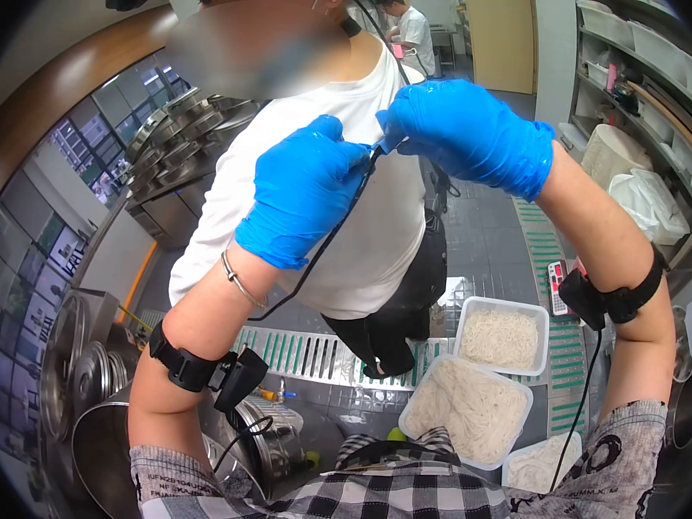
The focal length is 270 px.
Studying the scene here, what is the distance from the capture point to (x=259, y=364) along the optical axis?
0.742ft

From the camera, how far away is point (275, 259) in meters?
0.185

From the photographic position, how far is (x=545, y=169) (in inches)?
5.01

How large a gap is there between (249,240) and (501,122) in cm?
18.9

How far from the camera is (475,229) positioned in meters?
1.701

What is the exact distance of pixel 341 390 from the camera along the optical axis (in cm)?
132.7

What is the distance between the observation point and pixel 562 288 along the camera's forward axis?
19.8 centimetres

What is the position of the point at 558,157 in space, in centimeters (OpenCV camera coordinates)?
(14.1, -6.9, 12.6)

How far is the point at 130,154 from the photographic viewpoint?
1.304m

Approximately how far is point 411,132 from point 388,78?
18.6 centimetres

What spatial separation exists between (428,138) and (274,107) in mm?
178

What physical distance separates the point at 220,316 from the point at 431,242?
431mm

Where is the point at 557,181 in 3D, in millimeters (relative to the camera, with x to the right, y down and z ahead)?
(138, -51, 128)

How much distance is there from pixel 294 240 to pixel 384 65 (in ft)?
0.872

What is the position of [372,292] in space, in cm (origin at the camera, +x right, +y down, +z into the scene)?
(4.6, 5.9, 47.1)

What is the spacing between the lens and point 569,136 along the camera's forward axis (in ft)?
4.278

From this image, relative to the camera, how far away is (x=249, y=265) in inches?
7.22
